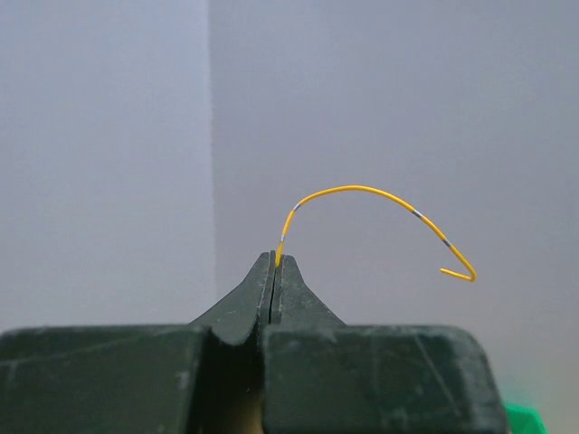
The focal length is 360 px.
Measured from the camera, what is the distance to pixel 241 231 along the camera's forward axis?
64.8 cm

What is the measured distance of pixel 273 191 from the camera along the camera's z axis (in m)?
0.60

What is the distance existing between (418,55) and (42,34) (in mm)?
538

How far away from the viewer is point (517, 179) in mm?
522

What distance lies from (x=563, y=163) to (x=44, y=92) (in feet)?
2.55

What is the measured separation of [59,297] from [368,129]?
661 mm

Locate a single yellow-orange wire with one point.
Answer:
(363,188)

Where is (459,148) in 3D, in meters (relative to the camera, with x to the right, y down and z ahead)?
(0.248, -0.109, 0.522)

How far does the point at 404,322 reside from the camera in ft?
2.17

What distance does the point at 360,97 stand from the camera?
20.46 inches

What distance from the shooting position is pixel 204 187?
574mm

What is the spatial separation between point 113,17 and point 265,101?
0.24 m

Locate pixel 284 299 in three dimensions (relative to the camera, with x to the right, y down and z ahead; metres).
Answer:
(-0.002, 0.021, 0.094)

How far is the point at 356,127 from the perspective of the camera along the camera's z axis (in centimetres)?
53.7

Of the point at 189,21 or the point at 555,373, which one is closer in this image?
the point at 189,21

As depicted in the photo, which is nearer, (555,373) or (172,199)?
(172,199)

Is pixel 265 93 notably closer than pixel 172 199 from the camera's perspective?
Yes

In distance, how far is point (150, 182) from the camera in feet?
1.90
